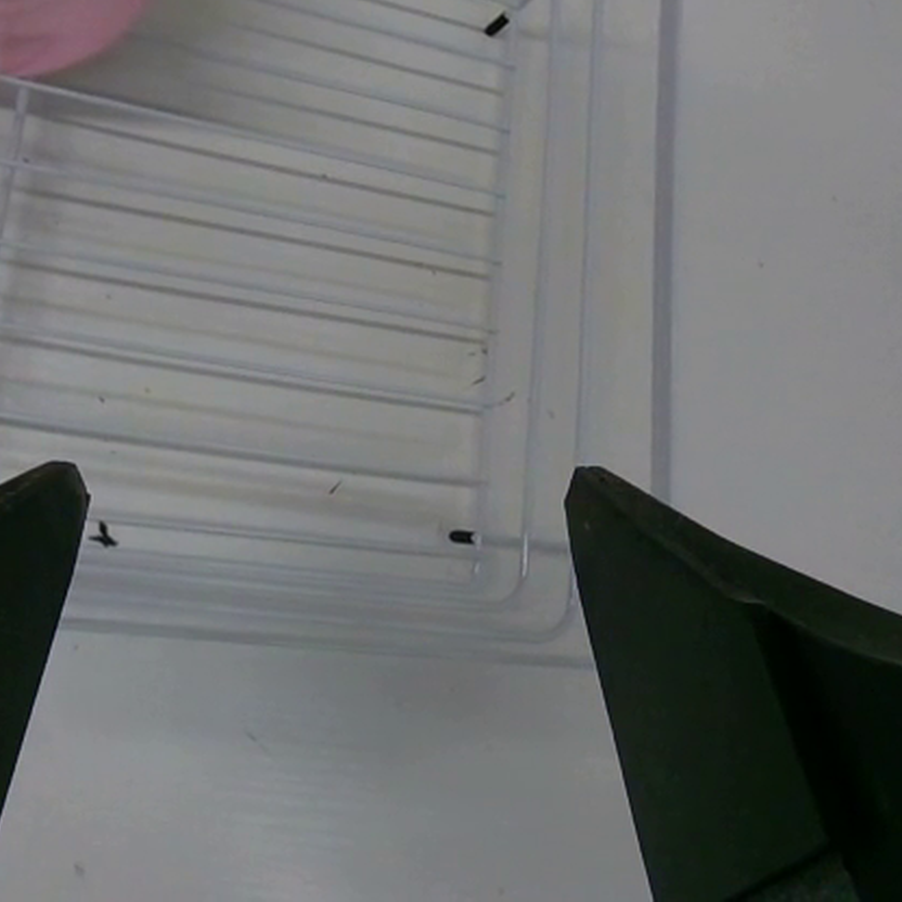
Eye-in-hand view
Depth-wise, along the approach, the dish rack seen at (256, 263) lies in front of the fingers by 17.6cm.
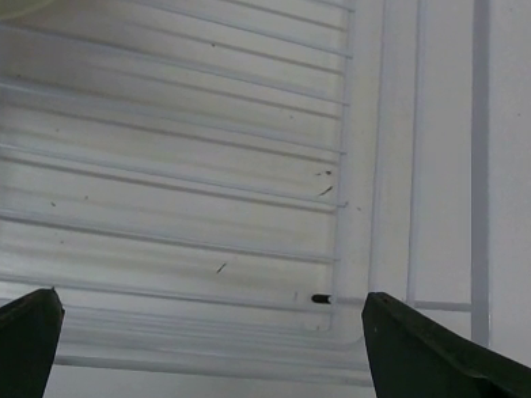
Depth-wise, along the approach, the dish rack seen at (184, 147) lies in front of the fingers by 15.0cm.
